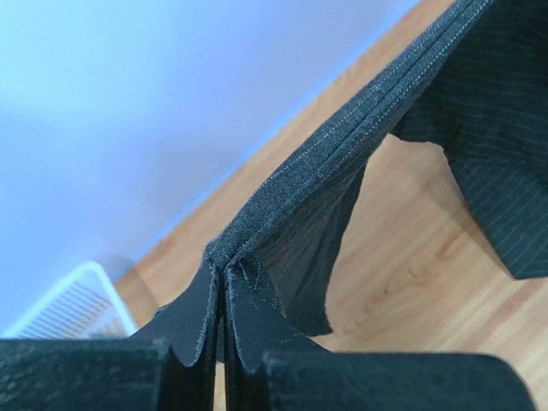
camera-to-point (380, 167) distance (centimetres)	67.3
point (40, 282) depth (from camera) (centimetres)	62.9
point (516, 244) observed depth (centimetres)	53.9
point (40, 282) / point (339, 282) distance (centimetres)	45.8
